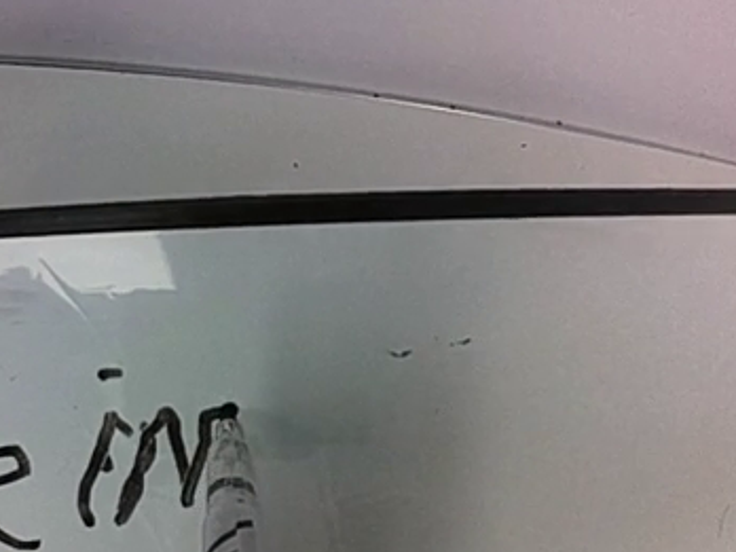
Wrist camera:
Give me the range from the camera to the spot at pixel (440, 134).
52.9 centimeters.
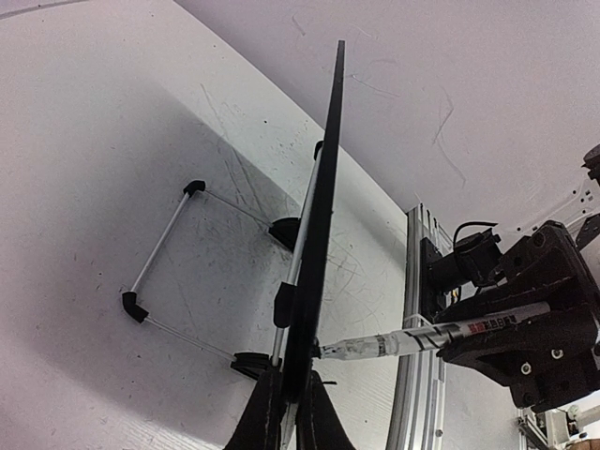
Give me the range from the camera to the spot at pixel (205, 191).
32.9 centimeters.
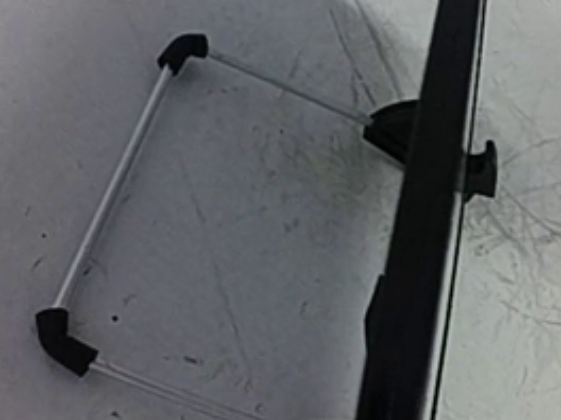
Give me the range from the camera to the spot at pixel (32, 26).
29.8 centimeters.
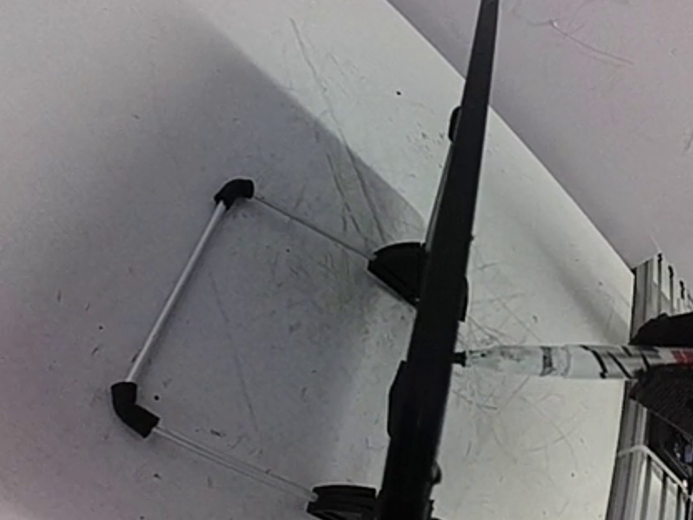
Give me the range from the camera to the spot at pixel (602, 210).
62.4 centimeters.
